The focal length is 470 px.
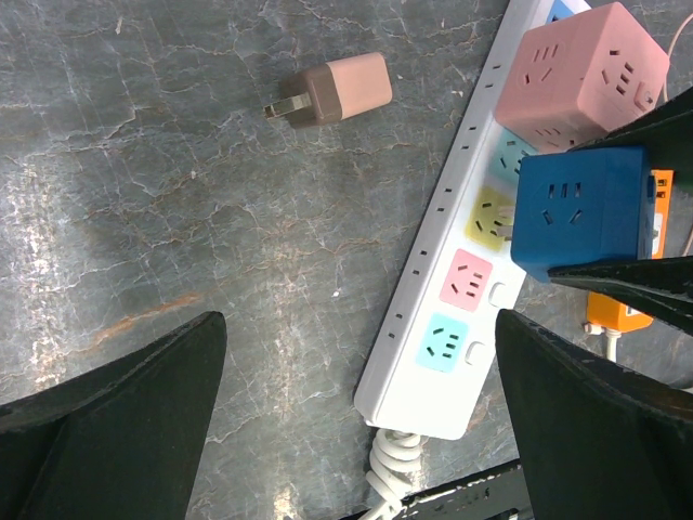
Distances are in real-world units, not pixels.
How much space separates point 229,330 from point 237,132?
10.7cm

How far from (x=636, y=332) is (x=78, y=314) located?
457mm

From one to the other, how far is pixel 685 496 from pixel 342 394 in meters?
0.253

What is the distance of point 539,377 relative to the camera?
0.108m

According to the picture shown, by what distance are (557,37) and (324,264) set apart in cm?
18.1

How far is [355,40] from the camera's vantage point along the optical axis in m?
0.264

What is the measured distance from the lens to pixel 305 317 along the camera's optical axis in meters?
0.281

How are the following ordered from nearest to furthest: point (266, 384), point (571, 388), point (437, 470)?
1. point (571, 388)
2. point (266, 384)
3. point (437, 470)

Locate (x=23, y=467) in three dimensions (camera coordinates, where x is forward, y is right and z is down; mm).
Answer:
(62, -42, 27)

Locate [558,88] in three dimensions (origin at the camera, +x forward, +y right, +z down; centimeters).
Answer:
(23.8, 11.0, -8.9)

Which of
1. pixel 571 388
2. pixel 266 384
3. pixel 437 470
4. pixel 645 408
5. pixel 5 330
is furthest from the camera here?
pixel 437 470

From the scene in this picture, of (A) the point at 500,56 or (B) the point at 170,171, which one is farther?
(A) the point at 500,56

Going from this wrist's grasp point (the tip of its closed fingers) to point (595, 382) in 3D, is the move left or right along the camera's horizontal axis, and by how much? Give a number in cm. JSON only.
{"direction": "right", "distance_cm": 4.3}

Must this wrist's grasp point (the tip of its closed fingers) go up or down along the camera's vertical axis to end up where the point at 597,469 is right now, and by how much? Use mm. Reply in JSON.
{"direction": "down", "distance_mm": 19}

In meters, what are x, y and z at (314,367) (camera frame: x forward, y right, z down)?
(0.290, -0.020, 0.067)

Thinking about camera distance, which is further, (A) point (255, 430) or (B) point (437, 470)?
(B) point (437, 470)

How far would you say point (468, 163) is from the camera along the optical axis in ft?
0.922

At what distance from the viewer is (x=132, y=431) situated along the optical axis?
3.55 inches

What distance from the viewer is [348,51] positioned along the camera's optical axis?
26.3cm

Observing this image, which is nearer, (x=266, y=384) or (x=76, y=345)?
(x=76, y=345)

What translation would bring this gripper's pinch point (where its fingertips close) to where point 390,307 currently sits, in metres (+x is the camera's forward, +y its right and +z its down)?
(0.150, 0.024, 0.011)

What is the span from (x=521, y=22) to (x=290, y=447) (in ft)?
0.987

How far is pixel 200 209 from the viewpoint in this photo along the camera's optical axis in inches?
9.63

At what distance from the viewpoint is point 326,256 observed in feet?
0.918

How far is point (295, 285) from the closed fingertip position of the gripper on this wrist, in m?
0.130

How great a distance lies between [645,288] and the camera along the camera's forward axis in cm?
19.1

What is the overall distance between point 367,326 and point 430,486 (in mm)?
148
